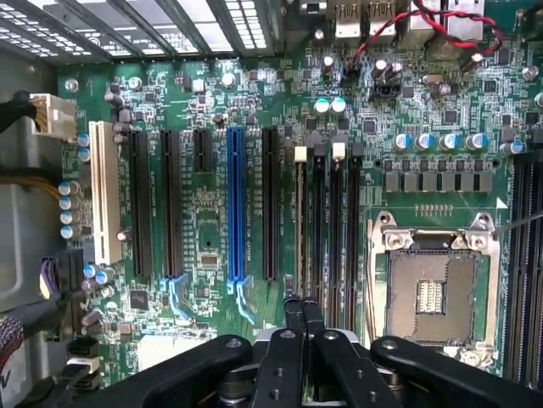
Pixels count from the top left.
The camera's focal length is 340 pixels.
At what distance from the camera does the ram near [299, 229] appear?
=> about 0.200m
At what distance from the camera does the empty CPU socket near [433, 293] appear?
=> about 0.198m
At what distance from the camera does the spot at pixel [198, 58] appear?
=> about 0.200m
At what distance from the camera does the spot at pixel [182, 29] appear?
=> about 0.163m
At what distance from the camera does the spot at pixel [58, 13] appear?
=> about 0.147m
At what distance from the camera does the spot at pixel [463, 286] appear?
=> about 0.195m
